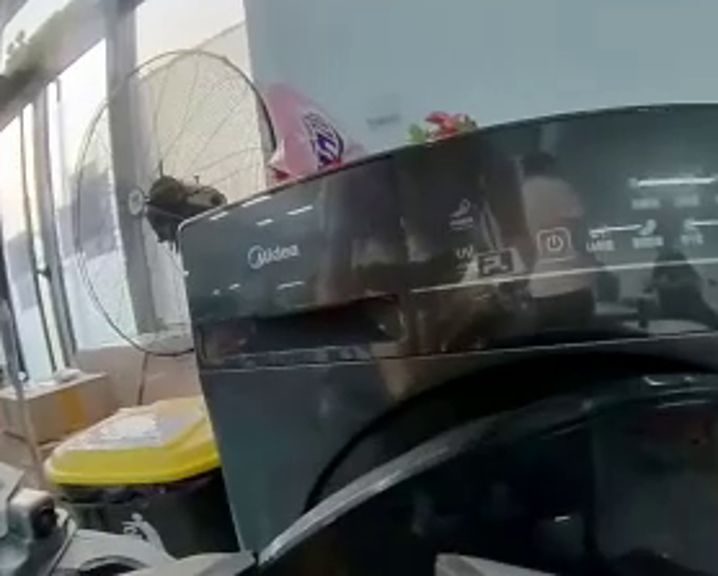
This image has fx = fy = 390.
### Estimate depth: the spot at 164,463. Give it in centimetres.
54.5

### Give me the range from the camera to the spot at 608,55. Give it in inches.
31.3

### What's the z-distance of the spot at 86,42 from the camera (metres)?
1.787

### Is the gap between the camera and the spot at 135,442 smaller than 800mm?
yes

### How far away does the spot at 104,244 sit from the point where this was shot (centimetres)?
179.3

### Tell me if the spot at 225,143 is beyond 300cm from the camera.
no

